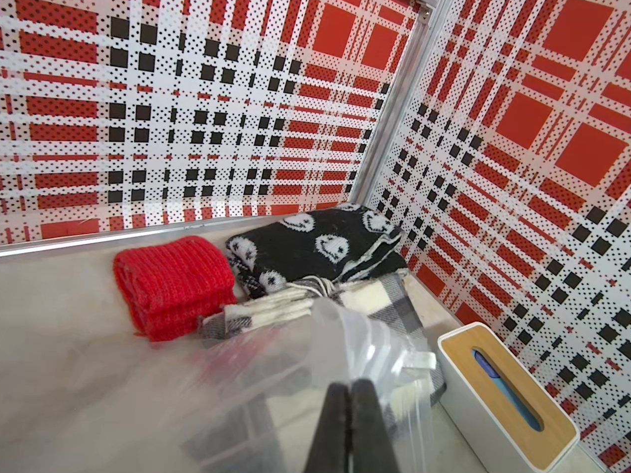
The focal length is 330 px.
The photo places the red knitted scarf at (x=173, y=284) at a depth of 431 mm.
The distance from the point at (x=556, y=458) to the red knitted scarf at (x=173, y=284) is 496 mm.
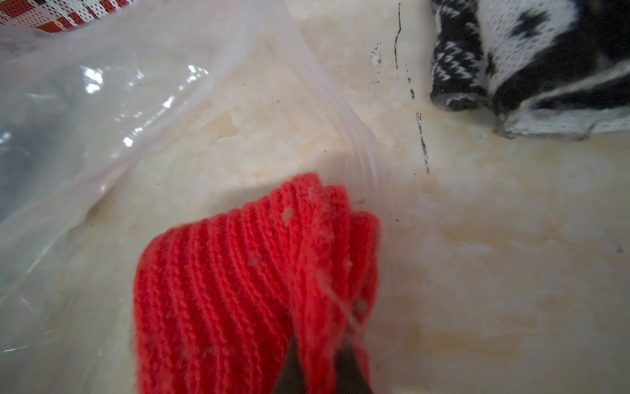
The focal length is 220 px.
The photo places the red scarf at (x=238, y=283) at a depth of 99 mm.
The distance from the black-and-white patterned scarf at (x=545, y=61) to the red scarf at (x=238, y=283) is 167 mm.
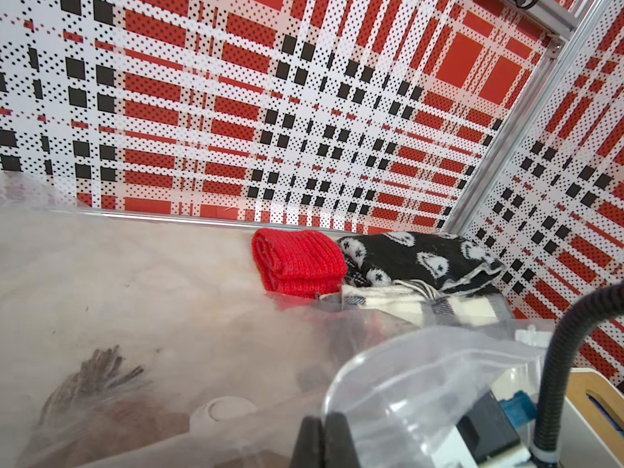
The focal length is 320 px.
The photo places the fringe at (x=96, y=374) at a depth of 294 mm.
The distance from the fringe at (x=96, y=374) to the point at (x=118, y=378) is 19 mm.
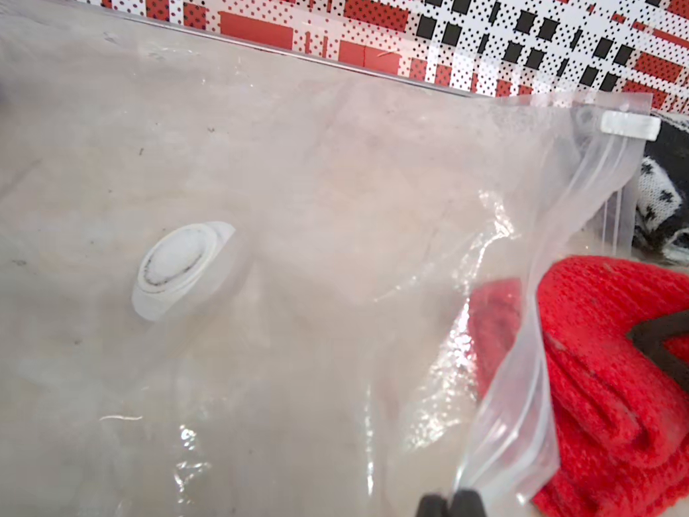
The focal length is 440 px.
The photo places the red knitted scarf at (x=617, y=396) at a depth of 166 mm.
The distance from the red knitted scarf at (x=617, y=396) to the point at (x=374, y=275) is 147 mm.
